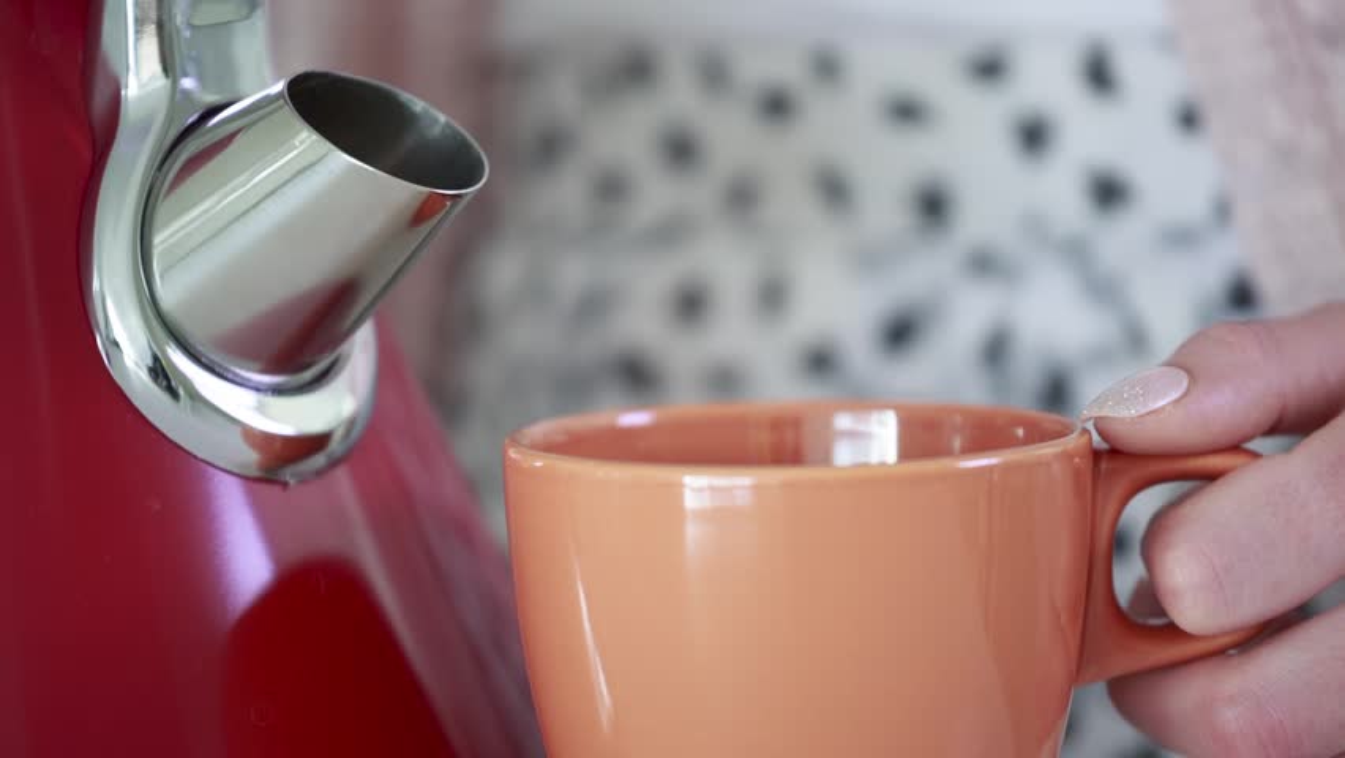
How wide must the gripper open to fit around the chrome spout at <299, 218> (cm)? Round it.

Somewhere near 4 cm.

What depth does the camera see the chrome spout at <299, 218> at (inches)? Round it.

11 in or so.

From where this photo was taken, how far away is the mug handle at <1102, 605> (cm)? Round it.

Its depth is about 31 cm.

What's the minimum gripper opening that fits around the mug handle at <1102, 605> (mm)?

Maybe 28 mm.

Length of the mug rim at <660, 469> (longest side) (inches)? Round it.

My estimate is 3 in.

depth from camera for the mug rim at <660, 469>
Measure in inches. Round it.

11 in from the camera.

